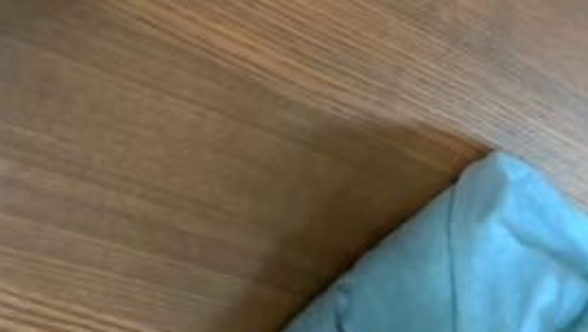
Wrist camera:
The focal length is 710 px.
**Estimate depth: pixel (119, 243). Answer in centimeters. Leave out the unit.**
29.4

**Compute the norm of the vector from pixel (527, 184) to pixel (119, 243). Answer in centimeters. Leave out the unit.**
19.3

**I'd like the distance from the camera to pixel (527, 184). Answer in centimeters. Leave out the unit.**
34.6

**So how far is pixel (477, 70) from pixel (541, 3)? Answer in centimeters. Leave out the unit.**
4.2

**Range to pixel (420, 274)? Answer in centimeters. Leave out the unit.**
30.8

